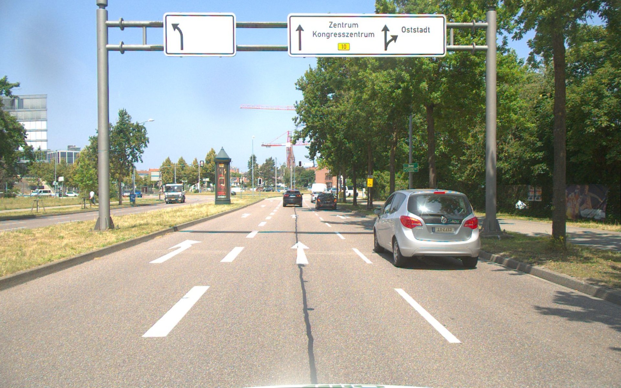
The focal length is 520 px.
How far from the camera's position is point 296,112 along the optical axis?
39959mm

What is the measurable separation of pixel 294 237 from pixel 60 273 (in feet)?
28.9

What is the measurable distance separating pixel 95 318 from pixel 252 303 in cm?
198

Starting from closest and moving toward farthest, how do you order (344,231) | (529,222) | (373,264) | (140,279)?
(140,279) < (373,264) < (344,231) < (529,222)

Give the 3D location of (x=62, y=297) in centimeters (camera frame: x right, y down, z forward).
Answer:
(-361, 145, 744)

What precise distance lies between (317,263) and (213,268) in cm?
219

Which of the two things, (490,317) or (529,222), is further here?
(529,222)

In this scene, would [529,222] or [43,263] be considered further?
[529,222]

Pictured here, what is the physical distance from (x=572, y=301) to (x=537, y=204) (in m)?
23.7

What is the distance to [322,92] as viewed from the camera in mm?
40643

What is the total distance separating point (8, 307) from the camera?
6.78 metres

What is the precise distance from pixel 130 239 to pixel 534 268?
1028cm

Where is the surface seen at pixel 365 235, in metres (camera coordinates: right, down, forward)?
(1.77, 1.51, 18.47)

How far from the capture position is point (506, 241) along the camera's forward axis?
14.2m

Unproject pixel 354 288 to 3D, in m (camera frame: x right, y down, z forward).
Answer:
(0.62, 1.47, 8.23)

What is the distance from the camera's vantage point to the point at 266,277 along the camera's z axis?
366 inches

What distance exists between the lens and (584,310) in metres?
6.86

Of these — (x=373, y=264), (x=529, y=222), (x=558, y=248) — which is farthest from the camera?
(x=529, y=222)

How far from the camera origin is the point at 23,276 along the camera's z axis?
8.49 meters

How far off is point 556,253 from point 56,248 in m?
11.0

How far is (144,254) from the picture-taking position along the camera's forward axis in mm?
12289

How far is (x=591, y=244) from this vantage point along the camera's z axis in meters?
13.9

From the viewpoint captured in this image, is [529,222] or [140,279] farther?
[529,222]
